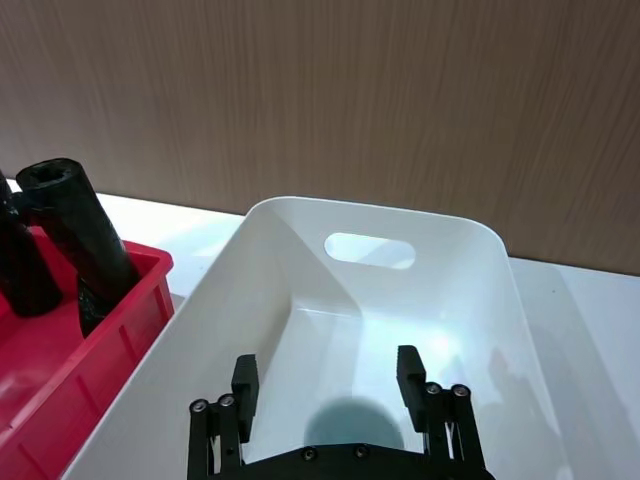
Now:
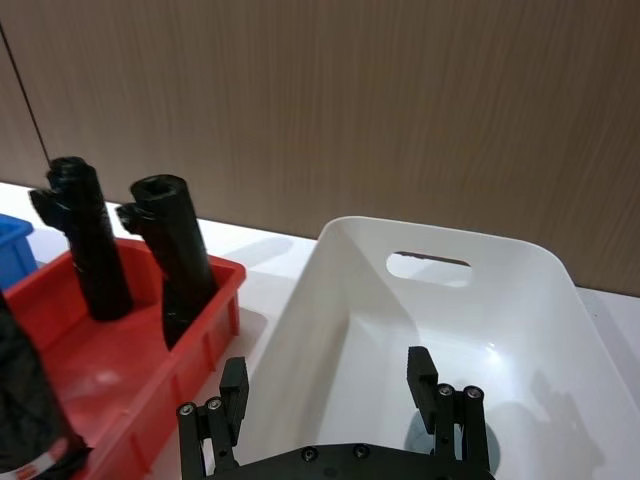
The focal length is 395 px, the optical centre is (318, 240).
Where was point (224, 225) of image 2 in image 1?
[169, 206]
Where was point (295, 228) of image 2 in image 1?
[246, 207]
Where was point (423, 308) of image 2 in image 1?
[367, 291]
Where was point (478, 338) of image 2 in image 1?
[425, 321]
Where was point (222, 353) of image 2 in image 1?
[150, 345]
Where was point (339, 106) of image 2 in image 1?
[278, 74]
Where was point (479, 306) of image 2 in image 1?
[424, 288]
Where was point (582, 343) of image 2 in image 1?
[514, 331]
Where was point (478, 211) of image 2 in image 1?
[432, 185]
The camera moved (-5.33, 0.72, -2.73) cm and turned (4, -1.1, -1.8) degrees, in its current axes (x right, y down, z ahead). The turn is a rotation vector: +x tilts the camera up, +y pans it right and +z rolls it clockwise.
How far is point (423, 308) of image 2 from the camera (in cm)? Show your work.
Match in image 1: (367, 291)
Lens distortion: small
Corrected for the turn = (367, 291) rotated by (-4, 1.1, 1.8) degrees = (373, 321)
Shift in x = 373 − 423 = -50 px
Pixels from centre = 373 − 318 = 55 px
Depth = (focal length × move right − pixels from centre × move ahead) / shift = (395 × (-5.33) − 55 × (-2.73)) / (-50) = (-2105.35 − (-150.15)) / (-50) = -1955.2 / (-50) = 39.1 cm
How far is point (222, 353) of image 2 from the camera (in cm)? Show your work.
Match in image 1: (150, 345)
Lens distortion: small
Corrected for the turn = (150, 345) rotated by (-4, 1.1, 1.8) degrees = (152, 369)
Shift in x = 152 − 222 = -70 px
Pixels from centre = 152 − 318 = -166 px
Depth = (focal length × move right − pixels from centre × move ahead) / shift = (395 × (-5.33) − (-166) × (-2.73)) / (-70) = (-2105.35 − 453.18) / (-70) = -2558.53 / (-70) = 36.6 cm
